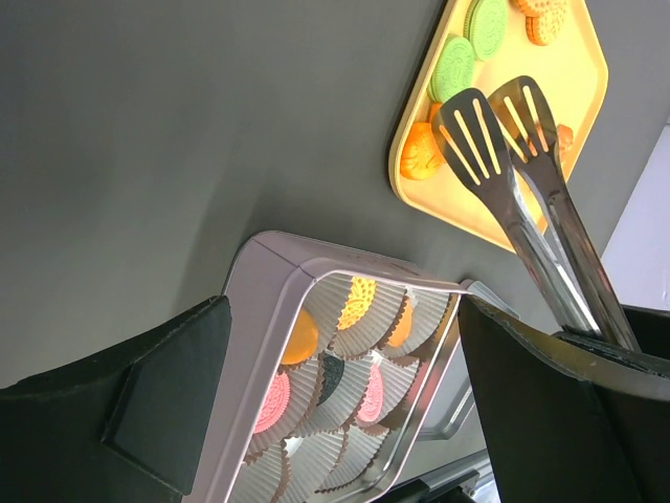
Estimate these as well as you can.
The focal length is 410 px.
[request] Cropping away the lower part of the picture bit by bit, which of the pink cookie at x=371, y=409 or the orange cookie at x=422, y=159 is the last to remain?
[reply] the orange cookie
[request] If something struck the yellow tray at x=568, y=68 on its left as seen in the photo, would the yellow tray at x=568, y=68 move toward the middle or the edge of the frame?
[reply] the edge
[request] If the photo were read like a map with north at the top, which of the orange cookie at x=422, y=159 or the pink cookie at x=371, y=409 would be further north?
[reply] the orange cookie
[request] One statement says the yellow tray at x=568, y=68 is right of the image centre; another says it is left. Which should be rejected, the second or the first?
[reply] the second
